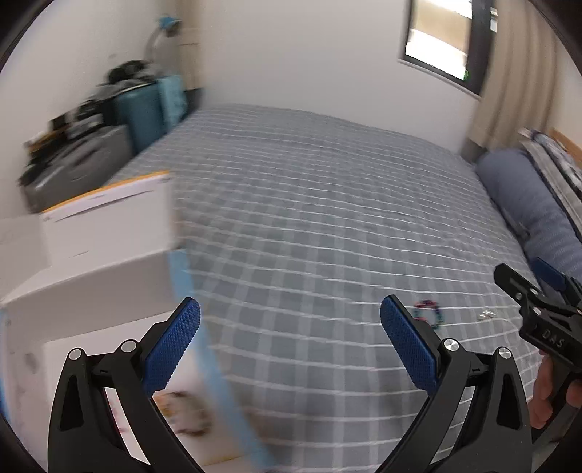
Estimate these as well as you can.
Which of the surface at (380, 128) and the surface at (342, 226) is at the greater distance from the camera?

surface at (380, 128)

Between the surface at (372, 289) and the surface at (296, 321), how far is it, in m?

0.145

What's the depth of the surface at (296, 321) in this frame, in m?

0.298

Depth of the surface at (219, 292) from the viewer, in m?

0.316

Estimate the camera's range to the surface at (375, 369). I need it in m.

0.251

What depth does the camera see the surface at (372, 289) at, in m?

0.354

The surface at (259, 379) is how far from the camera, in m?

0.232

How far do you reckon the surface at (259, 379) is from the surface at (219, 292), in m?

0.142

